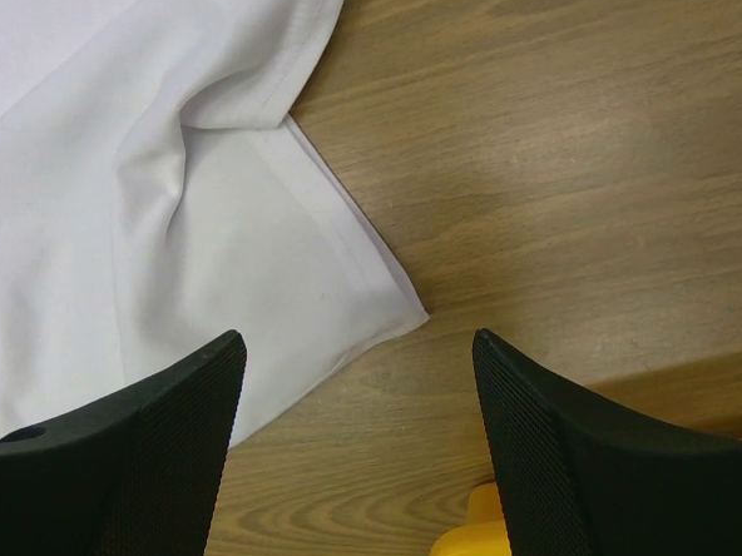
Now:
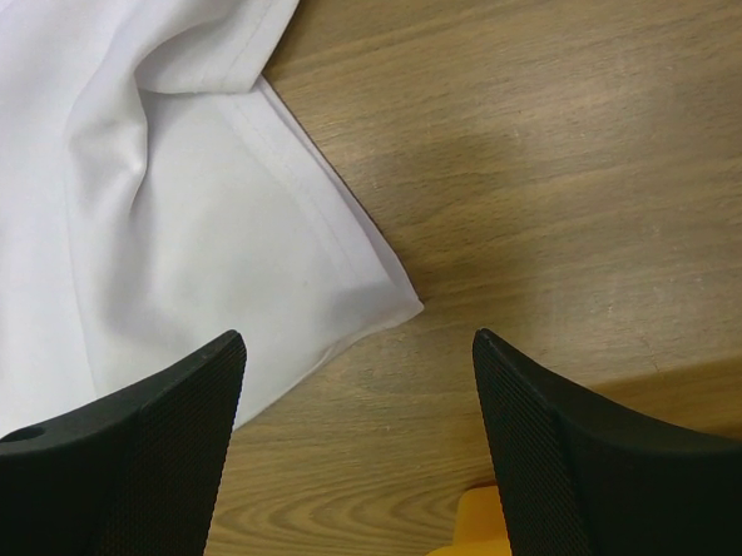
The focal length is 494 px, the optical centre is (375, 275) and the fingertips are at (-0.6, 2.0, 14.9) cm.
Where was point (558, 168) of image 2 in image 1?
[552, 189]
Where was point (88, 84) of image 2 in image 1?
[137, 120]
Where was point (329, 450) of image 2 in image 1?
[348, 451]
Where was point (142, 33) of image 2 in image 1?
[189, 77]
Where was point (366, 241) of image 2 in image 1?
[378, 256]
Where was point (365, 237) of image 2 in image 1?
[377, 253]
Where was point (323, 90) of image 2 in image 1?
[346, 123]
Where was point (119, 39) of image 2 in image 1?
[168, 82]
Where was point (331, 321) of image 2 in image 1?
[346, 328]
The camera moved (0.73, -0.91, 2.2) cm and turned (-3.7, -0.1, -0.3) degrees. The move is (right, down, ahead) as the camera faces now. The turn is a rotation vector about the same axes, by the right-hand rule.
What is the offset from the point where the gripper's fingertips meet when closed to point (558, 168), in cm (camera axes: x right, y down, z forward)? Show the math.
Same point in image 1: (552, 189)
Lens distortion: small
With the camera's turn undone = (552, 189) rotated by (3.7, 0.1, 0.3) degrees = (556, 157)
Shift in y = 157 − 168 = -11 px
Pixels from centre = 157 − 275 = -118 px
Depth = (focal length × move down − pixels from centre × move ahead) ÷ shift = (494 × (-0.91) − (-118) × 2.2) ÷ (-11) = (-449.54 − (-259.6)) ÷ (-11) = -189.94 ÷ (-11) = 17.3 cm
Right of the camera = (x − centre x) × depth ÷ focal length = (558 − 375) × 17.3 ÷ 494 = 6.4 cm
Down from the camera = (y − centre y) × depth ÷ focal length = (168 − 275) × 17.3 ÷ 494 = -3.7 cm
From the fingertips = (right, down, depth) − fingertips = (6.4, -3.7, 17.3) − (-0.6, 2.0, 14.9) = (7.0, -5.7, 2.4) cm
Between the fingers? no
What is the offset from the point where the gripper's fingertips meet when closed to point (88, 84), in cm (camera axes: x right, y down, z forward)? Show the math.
Same point in image 1: (137, 120)
Lens distortion: small
With the camera's turn undone = (137, 120) rotated by (3.7, 0.1, 0.3) degrees = (134, 83)
Shift in x = 134 − 88 = 46 px
Pixels from centre = 134 − 375 = -241 px
Depth = (focal length × move right − pixels from centre × move ahead) ÷ shift = (494 × 0.73 − (-241) × 2.2) ÷ 46 = (360.62 − (-530.2)) ÷ 46 = 890.82 ÷ 46 = 19.4 cm
Right of the camera ≈ -11.5 cm
Down from the camera ≈ -7.6 cm
From the fingertips = (right, down, depth) − fingertips = (-11.5, -7.6, 19.4) − (-0.6, 2.0, 14.9) = (-10.9, -9.6, 4.5) cm
Between the fingers? no
